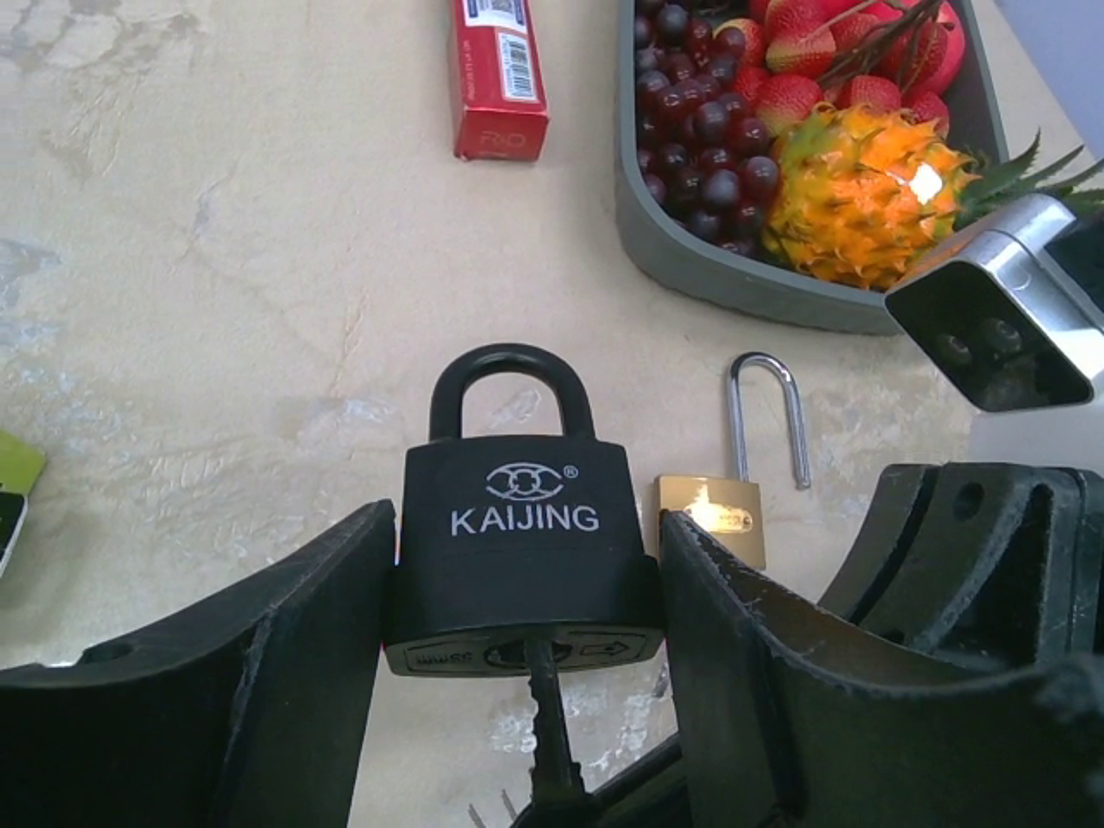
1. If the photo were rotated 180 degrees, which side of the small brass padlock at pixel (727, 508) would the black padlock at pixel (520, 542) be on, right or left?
right
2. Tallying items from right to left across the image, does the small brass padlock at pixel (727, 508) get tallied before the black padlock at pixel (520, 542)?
yes
